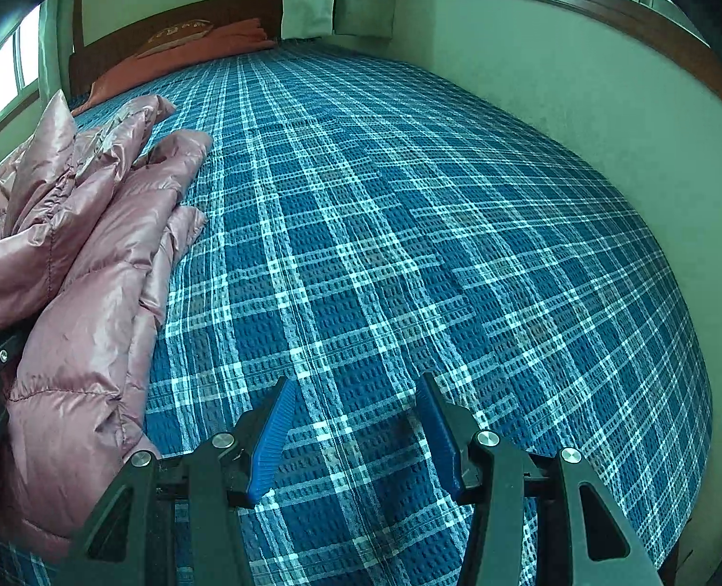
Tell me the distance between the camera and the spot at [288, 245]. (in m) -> ~0.157 metres.
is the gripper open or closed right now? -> the gripper is open, with a gap between its two fingers.
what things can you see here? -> i can see a bed with a plaid cover, a pink puffy padded item, reddish-orange fabric by the headboard, a wooden headboard, curtains, a window, a wall and two gripper fingers.
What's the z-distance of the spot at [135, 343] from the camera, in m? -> ~0.096 metres.
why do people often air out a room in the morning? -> opening a window lets stale, humid air out and fresh air in.
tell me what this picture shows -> a gripper is held over a bed with a blue and white plaid cover, with a shiny pink puffy jacket or similar padded item lying on the left.
